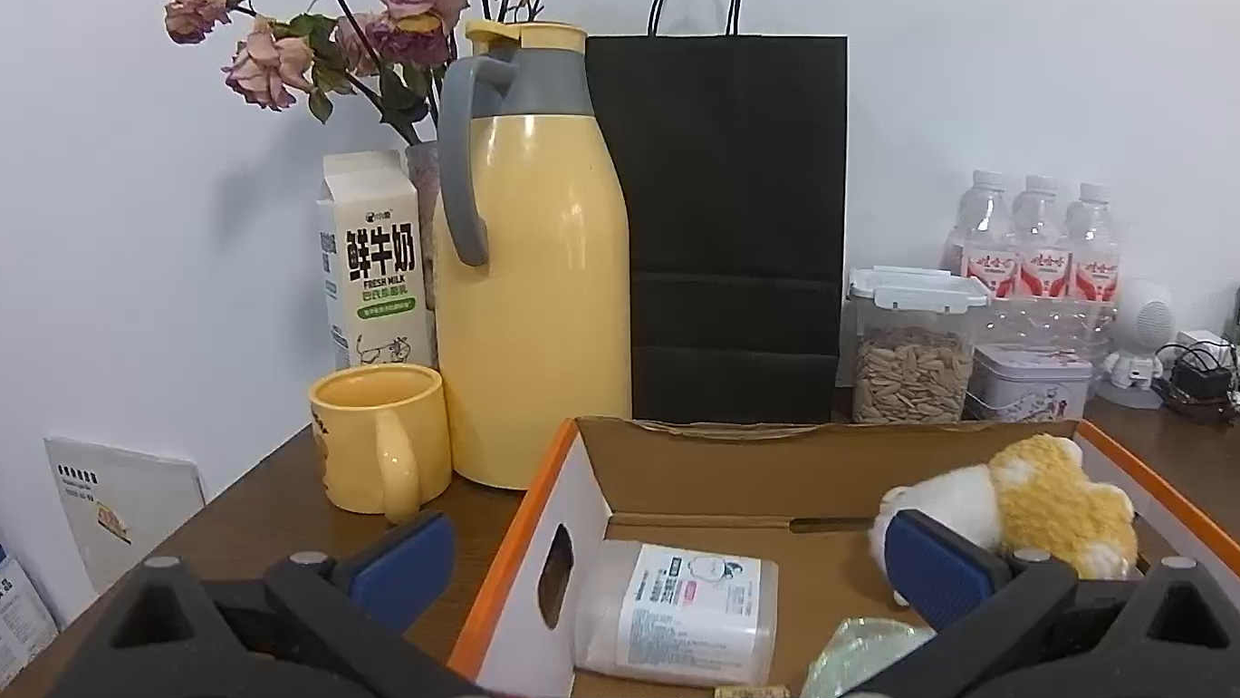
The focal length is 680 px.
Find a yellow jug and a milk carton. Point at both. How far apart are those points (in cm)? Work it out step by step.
Yellow jug: at (532, 240), depth ≈ 40.9 cm
Milk carton: at (366, 208), depth ≈ 48.5 cm
Difference in the image plane ≈ 15.9 cm
Depth difference = 48.5 - 40.9 = 7.6 cm
Total distance = √(difference in the image plane² + depth difference²) = √(15.9² + 7.6²) = 17.6 cm
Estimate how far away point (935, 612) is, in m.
0.11
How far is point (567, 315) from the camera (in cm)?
43.2
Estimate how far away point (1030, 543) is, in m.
0.27
